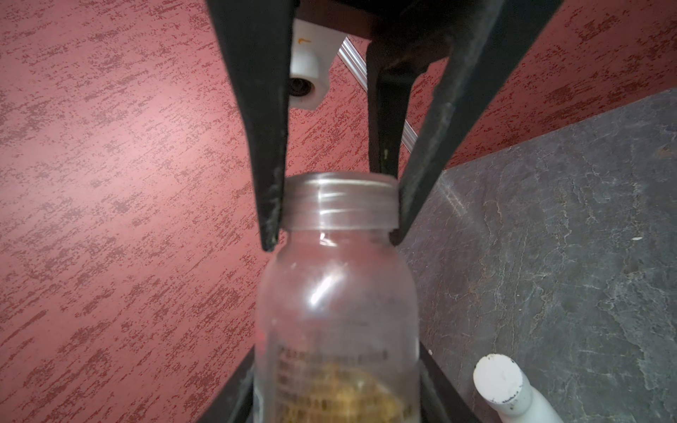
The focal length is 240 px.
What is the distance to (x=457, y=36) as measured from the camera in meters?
0.061

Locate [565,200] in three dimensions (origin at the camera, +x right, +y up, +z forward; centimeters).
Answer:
(30.9, 1.3, 32.0)

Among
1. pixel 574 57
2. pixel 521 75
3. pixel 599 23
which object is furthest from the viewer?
pixel 521 75

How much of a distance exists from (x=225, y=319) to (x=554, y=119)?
0.771m

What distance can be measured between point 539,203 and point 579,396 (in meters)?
0.242

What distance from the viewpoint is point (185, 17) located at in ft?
1.680

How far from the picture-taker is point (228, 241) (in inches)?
19.47

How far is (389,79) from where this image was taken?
98mm

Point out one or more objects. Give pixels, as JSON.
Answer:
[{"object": "clear bottle", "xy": [337, 293]}]

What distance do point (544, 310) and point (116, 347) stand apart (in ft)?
2.025

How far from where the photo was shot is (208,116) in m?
0.507

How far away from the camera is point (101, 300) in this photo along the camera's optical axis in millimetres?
400

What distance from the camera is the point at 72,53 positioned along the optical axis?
0.422 m

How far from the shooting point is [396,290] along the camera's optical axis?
0.211ft

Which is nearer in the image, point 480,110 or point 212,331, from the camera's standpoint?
point 480,110

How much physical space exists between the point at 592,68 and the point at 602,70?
13 mm

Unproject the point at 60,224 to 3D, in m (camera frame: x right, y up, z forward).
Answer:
(-0.452, -0.022, 0.389)

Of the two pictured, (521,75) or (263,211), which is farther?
(521,75)
